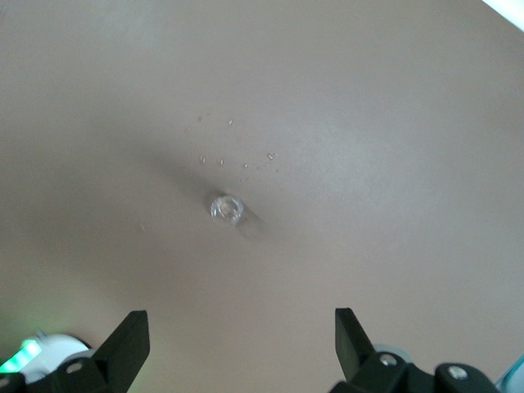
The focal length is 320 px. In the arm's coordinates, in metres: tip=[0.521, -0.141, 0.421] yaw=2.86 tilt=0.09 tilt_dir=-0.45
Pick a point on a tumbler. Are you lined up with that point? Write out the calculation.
Tumbler: at (228, 208)
Where the gripper would land: (275, 206)
Error right in the image ≈ -0.089 m
Error up in the image ≈ -0.004 m
Image right, in the arm's axes = (cos(yaw), sin(yaw)) = (cos(2.86), sin(2.86)) = (-0.961, 0.278)
Image up, in the arm's axes = (-sin(yaw), cos(yaw)) = (-0.278, -0.961)
Move = error right * image right + error up * image up = -0.089 * (-0.961, 0.278) + (-0.004) * (-0.278, -0.961) = (0.087, -0.021) m
New position = tip + move = (0.521, -0.141) + (0.087, -0.021) = (0.608, -0.162) m
Length of the move = sqrt(0.087^2 + (-0.021)^2) = 0.089 m
Lined up (within 0.02 m)? 0.089 >= 0.02, so no
